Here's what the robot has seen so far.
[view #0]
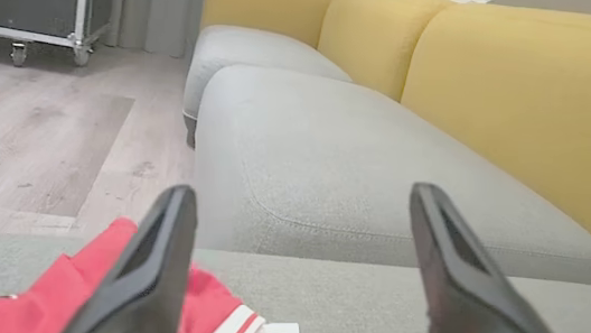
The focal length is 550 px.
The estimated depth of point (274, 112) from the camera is 103.1 centimeters.
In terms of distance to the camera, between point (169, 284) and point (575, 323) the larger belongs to point (575, 323).
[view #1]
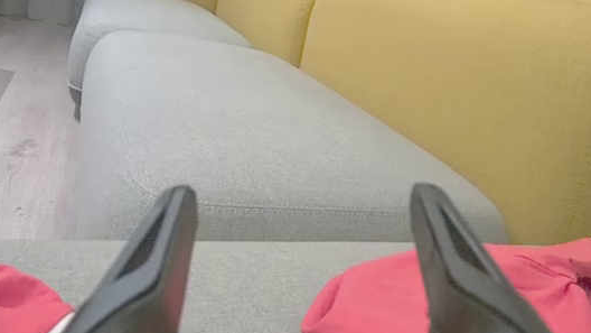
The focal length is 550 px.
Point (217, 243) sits 45.5 centimeters from the camera.
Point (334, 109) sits 104.1 centimeters from the camera.
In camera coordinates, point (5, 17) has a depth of 305.2 centimeters.
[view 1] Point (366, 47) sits 131.1 centimeters from the camera.
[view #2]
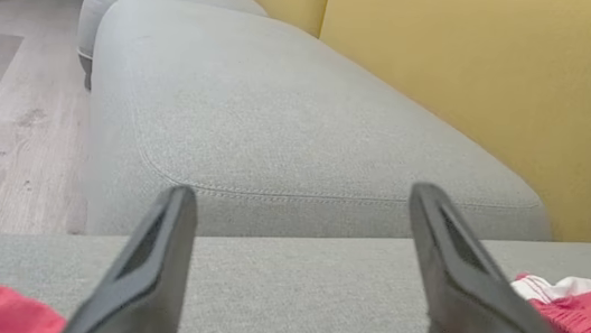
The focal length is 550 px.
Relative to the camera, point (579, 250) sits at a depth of 52.7 centimeters.
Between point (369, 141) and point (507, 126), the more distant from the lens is point (507, 126).
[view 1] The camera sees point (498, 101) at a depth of 88.6 centimeters.
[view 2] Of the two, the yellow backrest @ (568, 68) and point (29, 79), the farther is point (29, 79).
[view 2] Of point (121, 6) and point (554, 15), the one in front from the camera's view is point (554, 15).
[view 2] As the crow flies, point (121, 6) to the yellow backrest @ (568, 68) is 97.7 centimeters.
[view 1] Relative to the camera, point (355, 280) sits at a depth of 30.7 centimeters.
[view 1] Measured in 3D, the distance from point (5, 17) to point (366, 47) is 256.6 centimeters.
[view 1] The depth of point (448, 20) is 103.6 centimeters.
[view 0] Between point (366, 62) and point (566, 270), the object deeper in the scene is point (366, 62).
